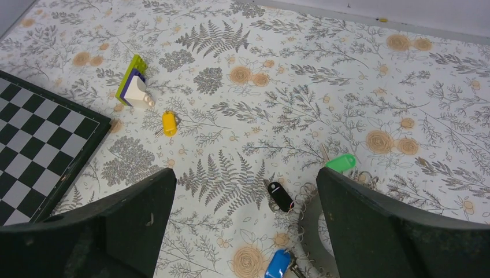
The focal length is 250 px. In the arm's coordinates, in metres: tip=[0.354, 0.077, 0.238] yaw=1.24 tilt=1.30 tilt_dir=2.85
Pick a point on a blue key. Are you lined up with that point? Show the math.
Blue key: pixel (281, 259)
Where the gripper would land if lowered straight down: (269, 220)
Offset right in the image ≈ 0.016 m
Offset up in the image ≈ -0.052 m
Image right, in the arm's axes = (cos(yaw), sin(yaw)) = (cos(1.24), sin(1.24)) = (0.325, 0.946)
Image up, in the arm's axes = (-sin(yaw), cos(yaw)) = (-0.946, 0.325)
Move = offset right × image right + offset up × image up = 0.016 × (0.325, 0.946) + (-0.052) × (-0.946, 0.325) = (0.054, -0.002) m
Goal = tip + move = (0.354, 0.077) + (0.054, -0.002) = (0.408, 0.075) m
Distance to move = √(0.054² + (-0.002)²) = 0.054 m
Lined up (within 0.02 m)? 0.054 ≥ 0.02, so no
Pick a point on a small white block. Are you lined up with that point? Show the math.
Small white block: pixel (138, 98)
Where the gripper would land if lowered straight down: (269, 220)
Offset right in the image ≈ -0.218 m
Offset up in the image ≈ 0.202 m
Image right, in the arm's axes = (cos(yaw), sin(yaw)) = (cos(1.24), sin(1.24)) = (0.325, 0.946)
Image up, in the arm's axes = (-sin(yaw), cos(yaw)) = (-0.946, 0.325)
Move = offset right × image right + offset up × image up = -0.218 × (0.325, 0.946) + 0.202 × (-0.946, 0.325) = (-0.262, -0.141) m
Goal = tip + move = (0.354, 0.077) + (-0.262, -0.141) = (0.092, -0.064) m
Distance to move = √((-0.262)² + (-0.141)²) = 0.298 m
Lined up (within 0.02 m)? 0.298 ≥ 0.02, so no
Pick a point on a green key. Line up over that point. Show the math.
Green key: pixel (342, 162)
Where the gripper would land if lowered straight down: (269, 220)
Offset right in the image ≈ 0.114 m
Offset up in the image ≈ 0.080 m
Image right, in the arm's axes = (cos(yaw), sin(yaw)) = (cos(1.24), sin(1.24)) = (0.325, 0.946)
Image up, in the arm's axes = (-sin(yaw), cos(yaw)) = (-0.946, 0.325)
Move = offset right × image right + offset up × image up = 0.114 × (0.325, 0.946) + 0.080 × (-0.946, 0.325) = (-0.039, 0.134) m
Goal = tip + move = (0.354, 0.077) + (-0.039, 0.134) = (0.315, 0.211) m
Distance to move = √((-0.039)² + 0.134²) = 0.140 m
Lined up before moving (within 0.02 m)? 0.140 ≥ 0.02, so no
